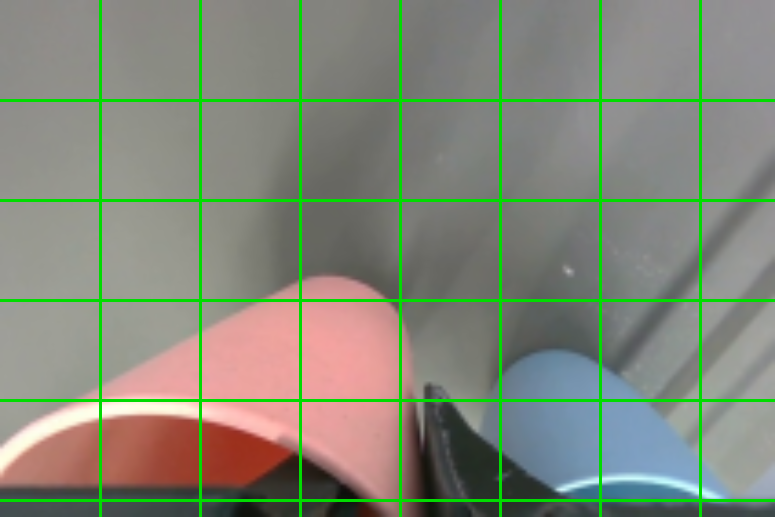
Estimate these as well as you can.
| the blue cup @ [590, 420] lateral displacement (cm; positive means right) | 5.4 |
